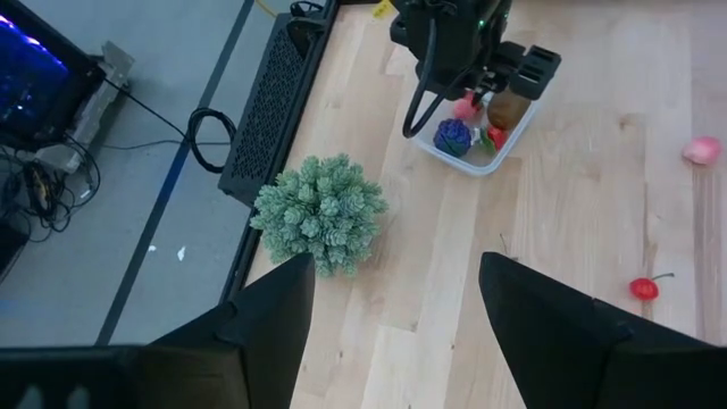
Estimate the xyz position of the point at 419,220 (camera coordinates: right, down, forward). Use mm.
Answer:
(72, 18, 499)

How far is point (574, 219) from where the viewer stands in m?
0.45

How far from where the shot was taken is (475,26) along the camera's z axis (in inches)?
10.54

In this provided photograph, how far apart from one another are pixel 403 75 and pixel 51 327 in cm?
203.8

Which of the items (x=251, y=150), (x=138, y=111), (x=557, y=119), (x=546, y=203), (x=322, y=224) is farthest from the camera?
(x=138, y=111)

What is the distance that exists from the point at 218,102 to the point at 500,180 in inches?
69.59

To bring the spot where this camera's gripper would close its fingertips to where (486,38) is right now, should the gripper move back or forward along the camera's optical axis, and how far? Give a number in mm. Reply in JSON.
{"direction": "forward", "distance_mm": 232}

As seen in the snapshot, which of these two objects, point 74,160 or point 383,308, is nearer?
point 383,308

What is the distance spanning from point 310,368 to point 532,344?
0.44 m

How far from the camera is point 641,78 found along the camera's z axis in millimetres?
486

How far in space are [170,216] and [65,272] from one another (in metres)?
0.63

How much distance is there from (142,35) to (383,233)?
2.53m

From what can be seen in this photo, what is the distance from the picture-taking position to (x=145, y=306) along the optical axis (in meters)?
1.59

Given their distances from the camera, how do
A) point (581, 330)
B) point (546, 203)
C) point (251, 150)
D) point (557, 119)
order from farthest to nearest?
point (251, 150)
point (557, 119)
point (546, 203)
point (581, 330)

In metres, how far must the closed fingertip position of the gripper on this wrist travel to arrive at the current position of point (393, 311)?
0.37

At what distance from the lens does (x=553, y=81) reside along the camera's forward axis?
0.52 metres

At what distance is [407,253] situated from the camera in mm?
487

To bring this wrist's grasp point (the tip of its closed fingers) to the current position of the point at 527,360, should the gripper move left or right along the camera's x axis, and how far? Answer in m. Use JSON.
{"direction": "right", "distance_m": 0.025}

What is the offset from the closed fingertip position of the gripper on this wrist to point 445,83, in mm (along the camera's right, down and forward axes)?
(65, -137, 238)

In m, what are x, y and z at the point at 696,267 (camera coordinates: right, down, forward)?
(0.360, 0.065, 0.396)

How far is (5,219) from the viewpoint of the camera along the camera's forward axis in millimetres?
1989

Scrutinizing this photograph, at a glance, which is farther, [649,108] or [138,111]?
[138,111]

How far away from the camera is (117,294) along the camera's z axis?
165.7cm

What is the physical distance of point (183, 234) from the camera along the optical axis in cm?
167.0

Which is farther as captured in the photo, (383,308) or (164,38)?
(164,38)

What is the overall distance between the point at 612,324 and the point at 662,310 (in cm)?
43.8

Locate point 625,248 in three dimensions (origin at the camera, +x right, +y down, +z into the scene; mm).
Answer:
(300, 47, 421)
